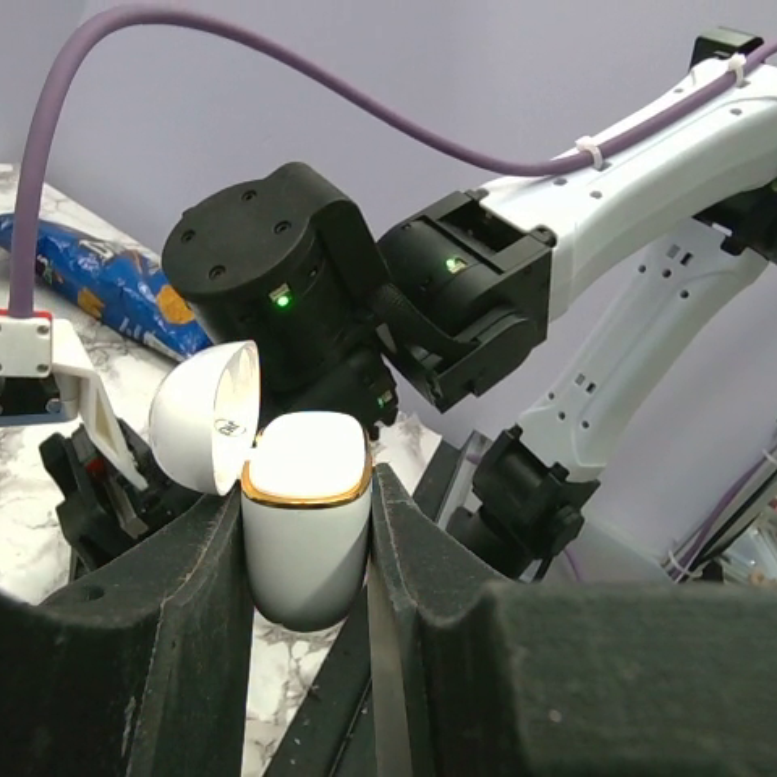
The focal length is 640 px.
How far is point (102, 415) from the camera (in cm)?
23.5
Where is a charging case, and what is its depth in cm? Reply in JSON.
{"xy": [301, 473], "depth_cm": 10.7}
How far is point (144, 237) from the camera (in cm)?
91.6
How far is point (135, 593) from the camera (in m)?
0.075
